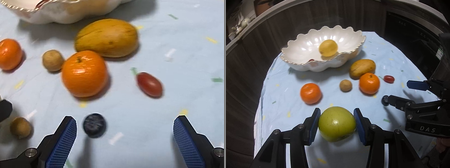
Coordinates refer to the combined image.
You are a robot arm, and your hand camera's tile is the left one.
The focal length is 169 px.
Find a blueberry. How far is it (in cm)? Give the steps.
Location: (94, 125)
Edge pixels: (85, 116), (103, 134)
Apparent size = √((103 − 85)² + (134 − 116)²) = 25 px
Physical size ≈ 2.2 cm
Depth = focal length × physical size / apparent size = 169 × 2.2 / 25 = 14.9 cm
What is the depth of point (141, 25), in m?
0.220
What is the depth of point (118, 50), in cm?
17.8
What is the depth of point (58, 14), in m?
0.181
